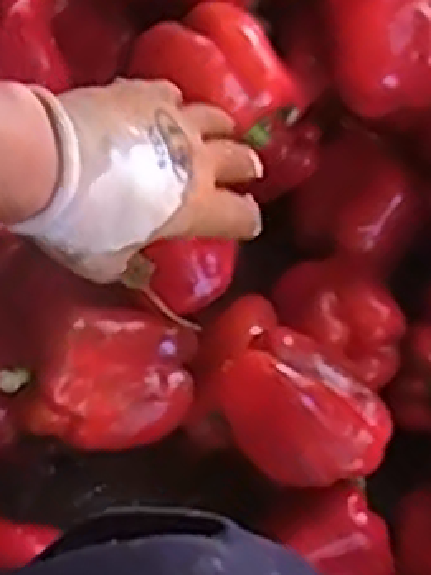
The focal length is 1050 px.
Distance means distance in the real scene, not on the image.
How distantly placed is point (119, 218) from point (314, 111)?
319 mm

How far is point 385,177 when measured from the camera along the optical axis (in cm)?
74.7

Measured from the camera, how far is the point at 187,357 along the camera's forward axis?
2.234 ft

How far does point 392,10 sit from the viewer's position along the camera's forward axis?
669mm

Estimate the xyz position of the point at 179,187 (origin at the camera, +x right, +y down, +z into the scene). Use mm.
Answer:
(-17, -48, 502)

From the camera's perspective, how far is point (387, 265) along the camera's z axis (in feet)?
2.440

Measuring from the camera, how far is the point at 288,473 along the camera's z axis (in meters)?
0.644

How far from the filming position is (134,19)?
27.47 inches

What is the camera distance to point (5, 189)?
1.430 feet

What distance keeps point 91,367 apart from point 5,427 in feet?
0.287

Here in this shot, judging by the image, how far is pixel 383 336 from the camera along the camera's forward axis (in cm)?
68.5

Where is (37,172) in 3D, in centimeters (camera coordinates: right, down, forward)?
(-7.6, -4.9, 44.2)

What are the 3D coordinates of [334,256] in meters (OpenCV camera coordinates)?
(0.083, -0.022, 0.748)

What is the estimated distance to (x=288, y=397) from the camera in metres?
0.632
